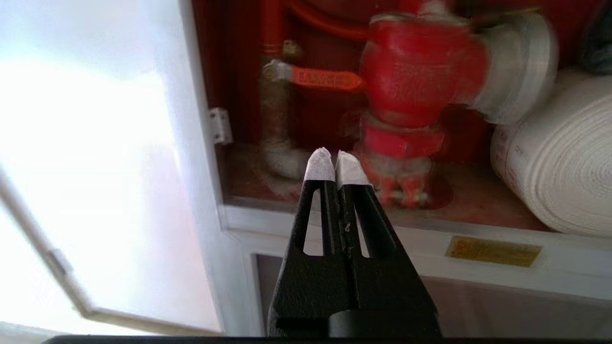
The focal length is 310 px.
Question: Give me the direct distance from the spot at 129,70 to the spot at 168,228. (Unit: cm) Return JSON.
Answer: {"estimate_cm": 37.7}

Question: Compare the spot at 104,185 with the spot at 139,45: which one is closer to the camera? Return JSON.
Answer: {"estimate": "spot at 139,45"}

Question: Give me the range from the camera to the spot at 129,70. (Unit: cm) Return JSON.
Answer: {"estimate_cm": 52.4}

